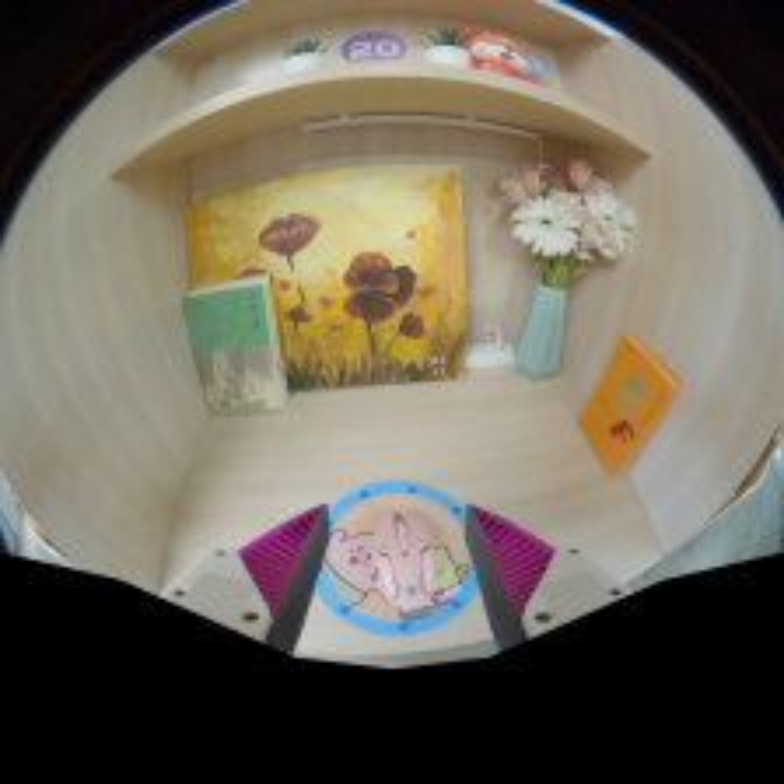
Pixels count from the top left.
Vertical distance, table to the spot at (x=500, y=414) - 0 millimeters.
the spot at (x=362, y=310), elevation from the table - 150 millimeters.
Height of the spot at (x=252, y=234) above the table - 307 millimeters.
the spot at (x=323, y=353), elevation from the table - 78 millimeters.
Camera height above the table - 371 millimeters.
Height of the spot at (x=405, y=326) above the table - 118 millimeters.
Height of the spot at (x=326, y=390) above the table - 0 millimeters.
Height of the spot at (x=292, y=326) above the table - 134 millimeters.
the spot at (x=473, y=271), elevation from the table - 185 millimeters.
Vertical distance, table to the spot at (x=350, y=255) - 244 millimeters.
